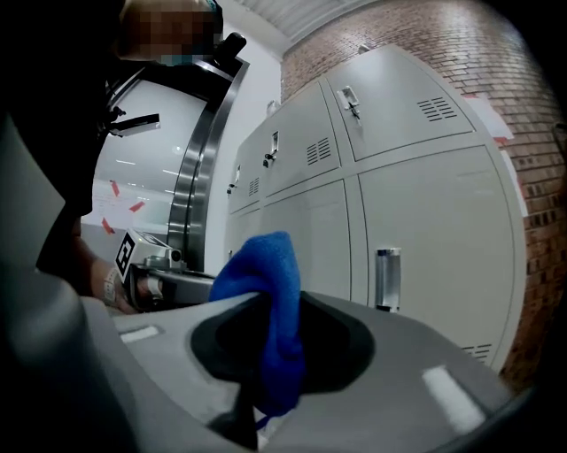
- camera range to the point at column 199, row 297: 13.0 centimetres
- camera range to the point at column 263, row 284: 9.9 centimetres
- camera range to the blue cloth @ column 284, row 311: 9.0 centimetres
- camera range to the point at column 267, row 277: 9.7 centimetres
